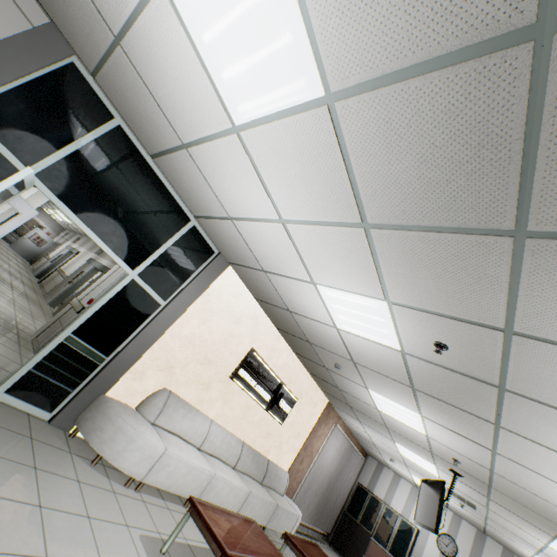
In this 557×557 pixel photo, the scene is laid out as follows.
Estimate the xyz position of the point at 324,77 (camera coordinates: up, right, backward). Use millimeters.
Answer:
(1222, 278, -1696)

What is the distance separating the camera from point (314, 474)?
8.49 metres

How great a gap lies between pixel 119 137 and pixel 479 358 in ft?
16.0

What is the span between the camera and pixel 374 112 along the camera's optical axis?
1.65m

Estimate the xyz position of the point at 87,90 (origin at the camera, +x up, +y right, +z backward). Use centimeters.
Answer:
(224, -227, -331)

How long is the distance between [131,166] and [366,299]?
3.52m

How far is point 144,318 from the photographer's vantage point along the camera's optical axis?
4258 millimetres

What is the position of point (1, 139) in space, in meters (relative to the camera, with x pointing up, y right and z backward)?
(1.45, -2.89, -2.90)

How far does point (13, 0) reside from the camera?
2770mm

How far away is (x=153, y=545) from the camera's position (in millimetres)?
2996

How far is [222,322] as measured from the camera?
17.1 ft

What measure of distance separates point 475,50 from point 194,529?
566cm

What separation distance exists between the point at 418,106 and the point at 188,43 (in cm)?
177

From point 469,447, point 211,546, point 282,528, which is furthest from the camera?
point 282,528

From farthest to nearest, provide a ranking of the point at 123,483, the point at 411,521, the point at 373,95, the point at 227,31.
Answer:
the point at 411,521 → the point at 123,483 → the point at 227,31 → the point at 373,95

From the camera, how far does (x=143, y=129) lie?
3432 millimetres

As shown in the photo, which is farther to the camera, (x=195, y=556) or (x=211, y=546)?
(x=195, y=556)

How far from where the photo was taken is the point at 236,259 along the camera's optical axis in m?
4.69

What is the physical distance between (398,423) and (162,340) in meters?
5.02

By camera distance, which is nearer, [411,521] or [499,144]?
[499,144]

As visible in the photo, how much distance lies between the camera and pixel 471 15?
3.76ft

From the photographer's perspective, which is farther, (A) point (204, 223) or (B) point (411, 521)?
(B) point (411, 521)

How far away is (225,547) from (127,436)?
1.76 metres
